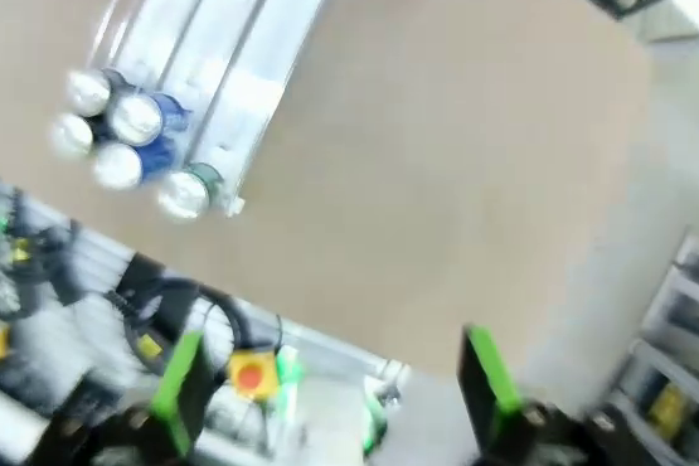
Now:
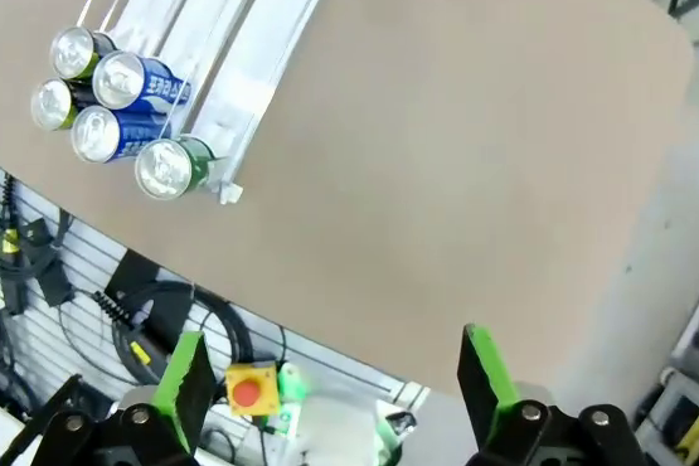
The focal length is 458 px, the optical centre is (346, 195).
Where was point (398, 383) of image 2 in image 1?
[383, 360]
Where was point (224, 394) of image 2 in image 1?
[229, 377]
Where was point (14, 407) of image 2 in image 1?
[31, 400]
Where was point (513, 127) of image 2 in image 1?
[479, 141]
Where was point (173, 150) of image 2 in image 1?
[190, 179]
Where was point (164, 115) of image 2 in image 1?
[172, 141]
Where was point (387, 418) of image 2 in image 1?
[375, 394]
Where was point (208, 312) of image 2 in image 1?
[212, 305]
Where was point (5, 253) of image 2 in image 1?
[18, 260]
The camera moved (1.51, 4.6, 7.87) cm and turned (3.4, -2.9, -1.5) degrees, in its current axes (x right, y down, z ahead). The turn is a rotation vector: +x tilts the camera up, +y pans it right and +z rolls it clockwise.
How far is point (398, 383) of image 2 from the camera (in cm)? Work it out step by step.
In image 1: (383, 360)
Lens distortion: too large to triangulate
Depth by eye ≈ 69.9 cm
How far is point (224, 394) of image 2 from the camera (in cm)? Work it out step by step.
In image 1: (229, 377)
Lens distortion: too large to triangulate
Depth by eye ≈ 68.3 cm
